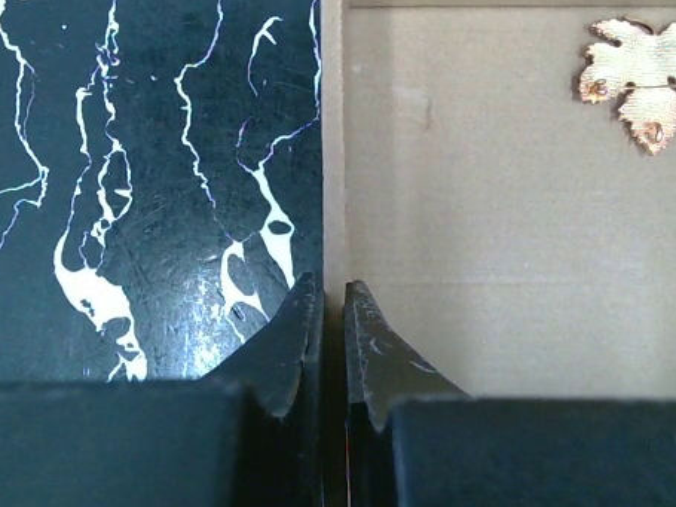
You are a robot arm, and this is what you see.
1. I'd like the distance from the camera to the spot at (x=488, y=213).
182 mm
2. How far off is the spot at (x=28, y=216) from whoever took this picture?
190 mm
3. Tell me if the spot at (x=58, y=110) is nearer to the camera than 90 mm. Answer yes or no.
No
